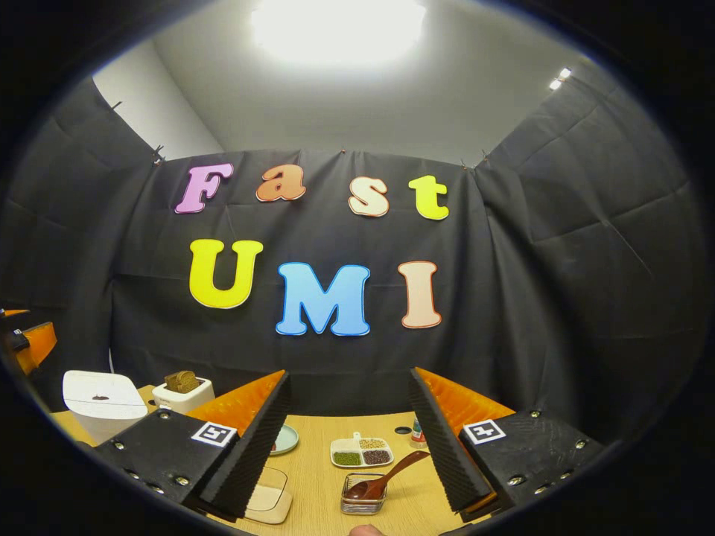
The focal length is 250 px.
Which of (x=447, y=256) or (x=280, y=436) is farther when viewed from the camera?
(x=447, y=256)

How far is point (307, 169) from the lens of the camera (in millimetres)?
1120

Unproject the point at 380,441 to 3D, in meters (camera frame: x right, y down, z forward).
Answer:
(0.075, 0.573, 0.514)

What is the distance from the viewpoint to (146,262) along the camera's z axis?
81.2 cm

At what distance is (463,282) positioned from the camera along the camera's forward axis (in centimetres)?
101.1

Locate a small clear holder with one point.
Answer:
(362, 498)

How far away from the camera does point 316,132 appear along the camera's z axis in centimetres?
249.3

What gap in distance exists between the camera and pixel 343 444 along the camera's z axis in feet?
1.642

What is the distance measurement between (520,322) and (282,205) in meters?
1.154

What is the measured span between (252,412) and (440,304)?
98.9cm

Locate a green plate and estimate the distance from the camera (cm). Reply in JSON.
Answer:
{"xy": [284, 438], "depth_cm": 50.1}

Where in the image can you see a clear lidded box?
(269,503)

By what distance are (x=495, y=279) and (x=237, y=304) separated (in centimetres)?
109.4

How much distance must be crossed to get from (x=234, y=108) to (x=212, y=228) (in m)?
2.278

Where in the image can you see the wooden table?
(318, 477)

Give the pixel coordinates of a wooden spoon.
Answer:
(384, 480)

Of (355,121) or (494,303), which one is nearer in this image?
(494,303)

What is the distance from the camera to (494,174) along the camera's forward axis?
39.67 inches

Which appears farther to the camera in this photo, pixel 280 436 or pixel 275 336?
pixel 275 336

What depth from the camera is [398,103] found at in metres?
1.937

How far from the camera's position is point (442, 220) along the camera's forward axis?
1.133 meters

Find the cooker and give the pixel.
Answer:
[102,402]

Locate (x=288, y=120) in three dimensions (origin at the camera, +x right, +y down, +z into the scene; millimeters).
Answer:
(-806, -2015, 2261)
